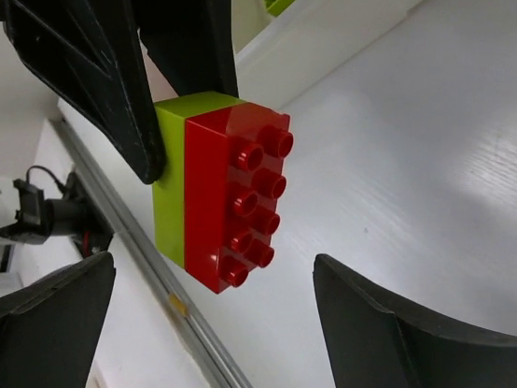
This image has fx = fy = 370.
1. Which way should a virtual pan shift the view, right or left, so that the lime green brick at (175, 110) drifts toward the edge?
Right.
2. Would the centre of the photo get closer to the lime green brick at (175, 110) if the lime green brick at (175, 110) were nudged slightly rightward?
Yes.
